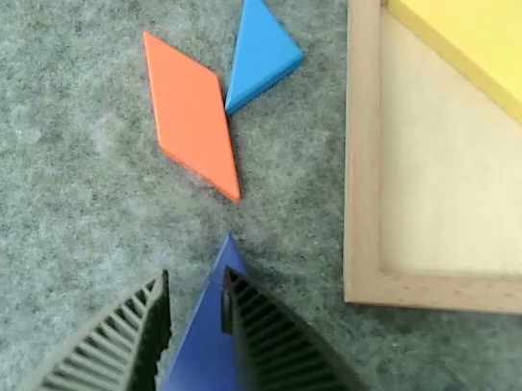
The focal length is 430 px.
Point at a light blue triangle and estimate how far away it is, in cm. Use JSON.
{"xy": [260, 57], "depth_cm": 15.7}
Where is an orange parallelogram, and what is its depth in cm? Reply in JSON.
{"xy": [192, 115], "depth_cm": 15.6}
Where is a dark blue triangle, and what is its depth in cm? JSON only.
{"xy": [201, 363], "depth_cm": 13.7}
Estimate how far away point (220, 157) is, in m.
0.152
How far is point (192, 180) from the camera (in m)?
0.159
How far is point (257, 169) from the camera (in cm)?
15.7
